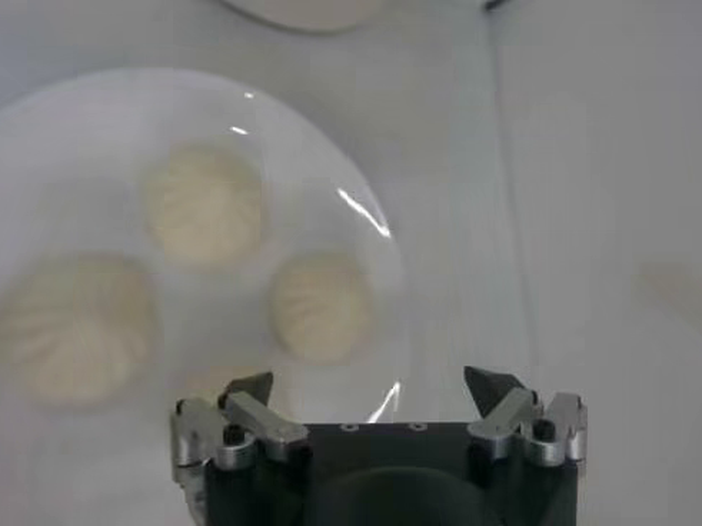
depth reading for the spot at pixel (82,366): 26.5 cm
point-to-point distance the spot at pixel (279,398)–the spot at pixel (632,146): 38.4 cm
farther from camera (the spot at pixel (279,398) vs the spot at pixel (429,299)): the spot at pixel (429,299)
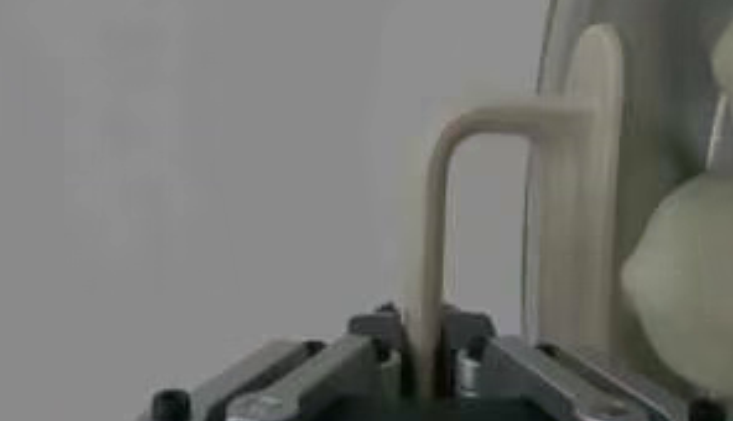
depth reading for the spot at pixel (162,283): 50.0 cm
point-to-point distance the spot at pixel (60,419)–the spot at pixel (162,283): 10.5 cm
